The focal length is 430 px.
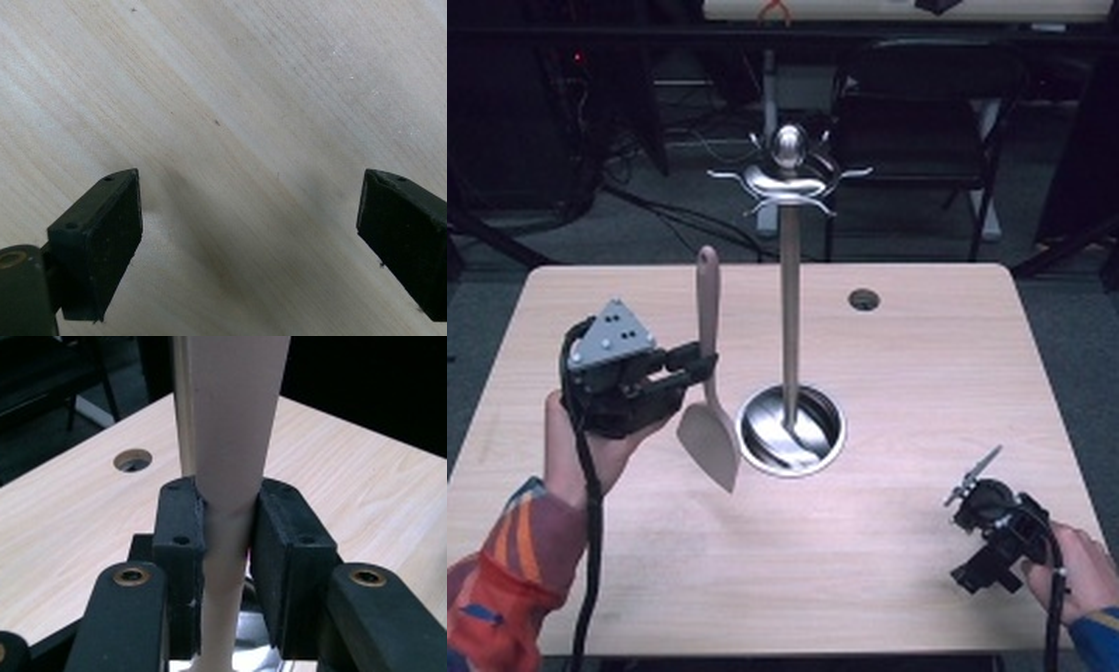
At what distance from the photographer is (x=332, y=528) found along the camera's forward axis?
452 millimetres

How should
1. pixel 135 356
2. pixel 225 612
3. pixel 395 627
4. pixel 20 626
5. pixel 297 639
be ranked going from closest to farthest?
1. pixel 395 627
2. pixel 297 639
3. pixel 225 612
4. pixel 20 626
5. pixel 135 356

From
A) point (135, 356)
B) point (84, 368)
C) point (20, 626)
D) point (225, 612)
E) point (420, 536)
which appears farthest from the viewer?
point (135, 356)

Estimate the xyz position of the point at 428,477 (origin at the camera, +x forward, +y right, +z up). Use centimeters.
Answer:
(51.2, 23.9, 3.1)

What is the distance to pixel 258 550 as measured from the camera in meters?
0.100

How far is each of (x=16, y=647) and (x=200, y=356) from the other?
5.5cm

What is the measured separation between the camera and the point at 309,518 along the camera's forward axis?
0.091m

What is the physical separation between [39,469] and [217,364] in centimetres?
50.9

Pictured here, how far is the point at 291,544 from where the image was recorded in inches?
3.17

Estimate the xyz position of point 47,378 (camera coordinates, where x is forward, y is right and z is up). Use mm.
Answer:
(1145, -485, 347)

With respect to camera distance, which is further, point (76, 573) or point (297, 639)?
point (76, 573)

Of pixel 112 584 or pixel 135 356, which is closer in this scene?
pixel 112 584

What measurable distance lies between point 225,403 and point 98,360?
1.272 meters

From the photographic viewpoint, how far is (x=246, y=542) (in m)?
0.106

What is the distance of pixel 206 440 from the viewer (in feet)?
0.287

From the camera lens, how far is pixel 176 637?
0.084 meters

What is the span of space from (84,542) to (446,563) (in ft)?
1.184

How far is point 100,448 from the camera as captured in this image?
0.559m

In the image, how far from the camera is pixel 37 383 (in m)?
1.128

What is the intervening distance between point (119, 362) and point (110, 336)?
11.45 inches

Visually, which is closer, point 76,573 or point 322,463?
point 76,573

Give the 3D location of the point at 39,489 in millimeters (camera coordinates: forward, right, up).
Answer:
(498, -221, 18)

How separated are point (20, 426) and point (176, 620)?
186.2 cm
